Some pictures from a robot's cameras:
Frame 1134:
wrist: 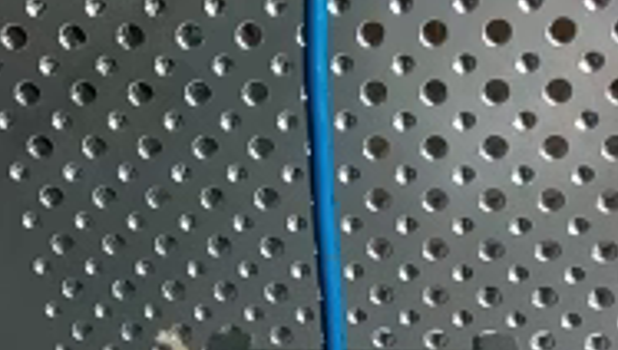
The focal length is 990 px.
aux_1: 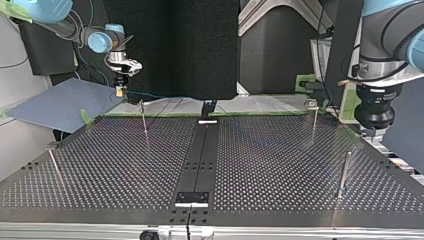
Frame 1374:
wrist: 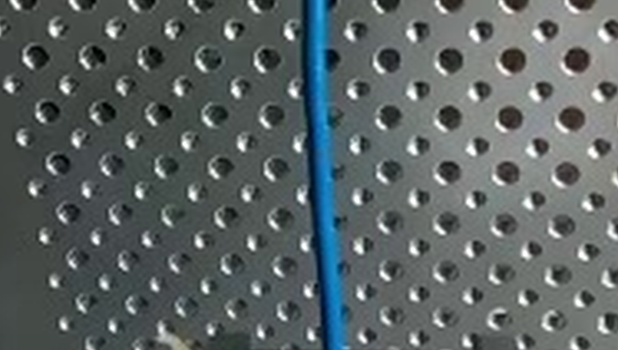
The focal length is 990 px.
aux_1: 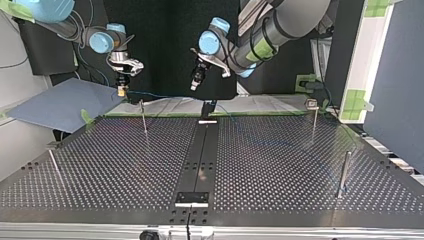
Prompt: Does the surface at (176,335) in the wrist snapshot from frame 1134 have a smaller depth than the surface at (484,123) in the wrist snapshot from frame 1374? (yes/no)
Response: no

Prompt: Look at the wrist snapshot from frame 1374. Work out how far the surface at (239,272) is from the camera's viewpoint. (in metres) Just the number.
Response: 0.374

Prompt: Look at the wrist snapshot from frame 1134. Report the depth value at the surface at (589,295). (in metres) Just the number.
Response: 0.356

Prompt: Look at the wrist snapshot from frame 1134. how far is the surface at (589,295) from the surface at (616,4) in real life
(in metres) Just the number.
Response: 0.107

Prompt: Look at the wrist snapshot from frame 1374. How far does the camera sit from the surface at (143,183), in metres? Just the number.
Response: 0.365

